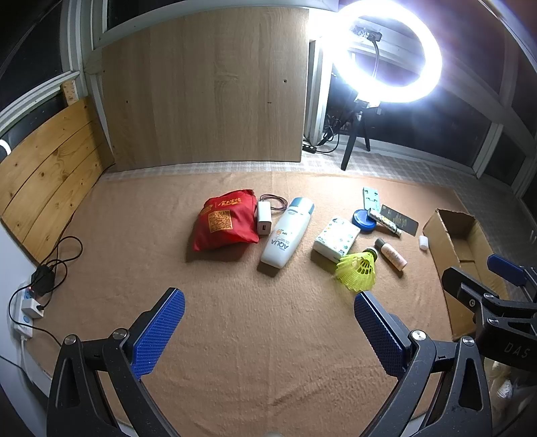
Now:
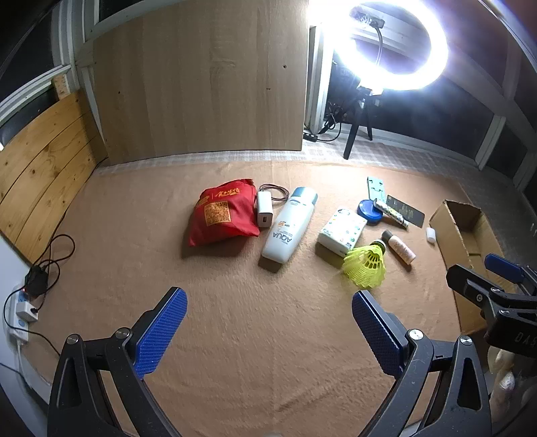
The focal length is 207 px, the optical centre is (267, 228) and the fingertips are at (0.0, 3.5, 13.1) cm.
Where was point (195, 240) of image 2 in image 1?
[199, 245]
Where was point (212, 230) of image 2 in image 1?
[215, 236]
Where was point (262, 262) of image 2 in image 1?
[261, 267]
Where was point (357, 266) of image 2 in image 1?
[350, 272]
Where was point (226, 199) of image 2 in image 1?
[228, 208]
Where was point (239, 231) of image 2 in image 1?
[240, 238]
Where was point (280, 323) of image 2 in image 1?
[277, 323]
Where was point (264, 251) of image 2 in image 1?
[263, 256]
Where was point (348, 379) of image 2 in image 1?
[339, 376]
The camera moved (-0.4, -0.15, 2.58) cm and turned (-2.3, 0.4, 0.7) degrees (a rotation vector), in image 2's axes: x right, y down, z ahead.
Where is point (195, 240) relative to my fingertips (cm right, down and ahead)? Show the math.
Match in image 1: (199, 245)
Lens distortion: small
Corrected for the turn = (199, 245) rotated by (2.3, -0.4, -0.7) degrees = (198, 238)
Disparity in x = 198 − 195 = 3 px, too small to triangulate
Depth ≈ 30.2 cm
Right of the camera ≈ -11.0 cm
Down from the camera ≈ 1.9 cm
From the fingertips = (right, down, depth) − fingertips = (-11.0, 1.9, 30.2) − (0.0, 3.5, 13.1) = (-11.0, -1.6, 17.1) cm
Is that point where the fingertips would close? no
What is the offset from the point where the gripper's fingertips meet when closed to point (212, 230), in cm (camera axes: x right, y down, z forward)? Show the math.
Match in image 1: (215, 236)
Lens distortion: small
Corrected for the turn = (215, 236) rotated by (2.3, -0.4, -0.7) degrees = (214, 228)
Disparity in x = 214 − 212 = 2 px, too small to triangulate
Depth ≈ 29.7 cm
Right of the camera ≈ -8.1 cm
Down from the camera ≈ 0.4 cm
From the fingertips = (right, down, depth) − fingertips = (-8.1, 0.4, 29.7) − (0.0, 3.5, 13.1) = (-8.1, -3.1, 16.6) cm
Is that point where the fingertips would close? no
